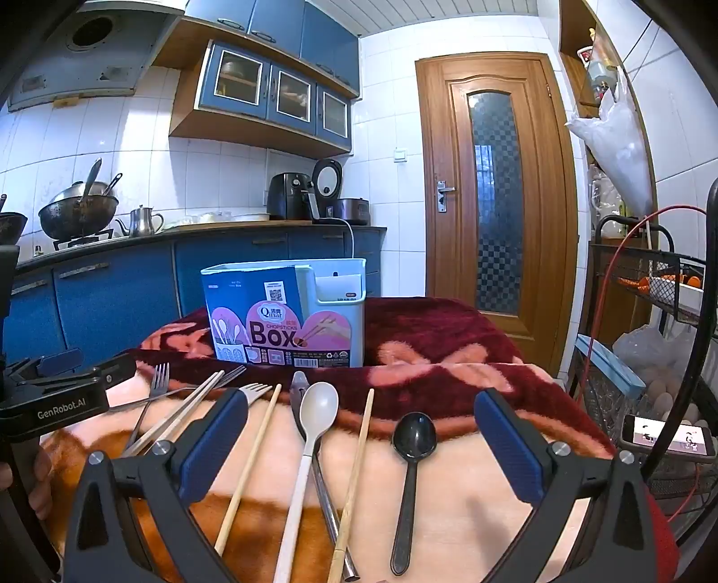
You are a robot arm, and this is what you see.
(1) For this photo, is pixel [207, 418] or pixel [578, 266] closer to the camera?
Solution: Looking at pixel [207, 418] and pixel [578, 266], what sits nearer the lens is pixel [207, 418].
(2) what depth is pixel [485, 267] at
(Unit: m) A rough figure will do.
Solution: The camera depth at pixel [485, 267] is 1.37 metres.
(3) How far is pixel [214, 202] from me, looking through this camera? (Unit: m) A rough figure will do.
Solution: Relative to the camera, pixel [214, 202] sits at a depth of 1.18 metres.
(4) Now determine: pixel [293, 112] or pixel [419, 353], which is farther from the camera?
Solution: Of pixel [293, 112] and pixel [419, 353], the camera is farther from pixel [293, 112].
